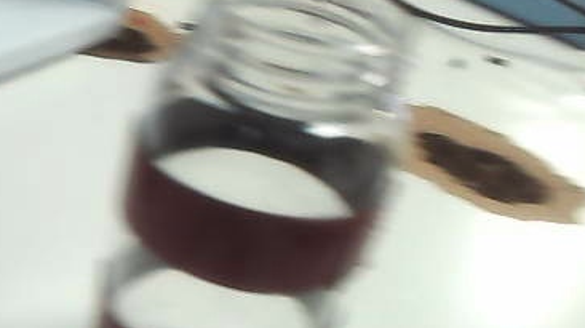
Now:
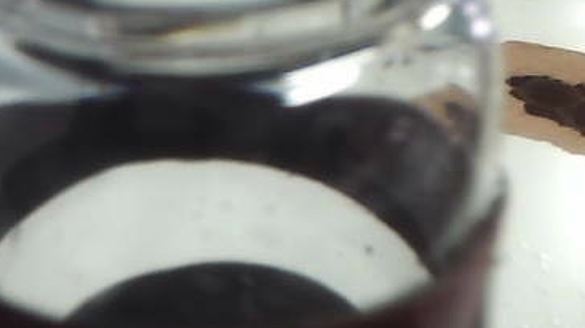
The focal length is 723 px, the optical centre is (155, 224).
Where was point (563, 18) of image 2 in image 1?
[474, 95]
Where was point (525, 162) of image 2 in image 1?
[415, 192]
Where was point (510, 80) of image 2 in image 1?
[422, 134]
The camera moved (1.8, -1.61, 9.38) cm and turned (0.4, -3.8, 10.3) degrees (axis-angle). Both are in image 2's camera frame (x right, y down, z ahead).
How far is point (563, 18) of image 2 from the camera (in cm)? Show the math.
Same point in image 1: (474, 95)
Lens distortion: small
Corrected for the turn = (474, 95) rotated by (-0.4, 3.8, -10.3) degrees = (503, 35)
Parallax in x = 503 - 563 = -60 px
Pixels from centre = 503 - 155 = 348 px
Depth = (focal length * move right - pixels from centre * move ahead) / parallax = (723 * 1.8 - 348 * 9.38) / (-60) = (1301.4 - 3264.24) / (-60) = -1962.84 / (-60) = 32.7 cm
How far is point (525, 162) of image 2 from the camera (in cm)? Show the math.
Same point in image 1: (415, 192)
Lens distortion: small
Corrected for the turn = (415, 192) rotated by (-0.4, 3.8, -10.3) degrees = (460, 145)
Parallax in x = 460 - 525 = -65 px
Pixels from centre = 460 - 155 = 305 px
Depth = (focal length * move right - pixels from centre * move ahead) / parallax = (723 * 1.8 - 305 * 9.38) / (-65) = (1301.4 - 2860.9) / (-65) = -1559.5 / (-65) = 24.0 cm
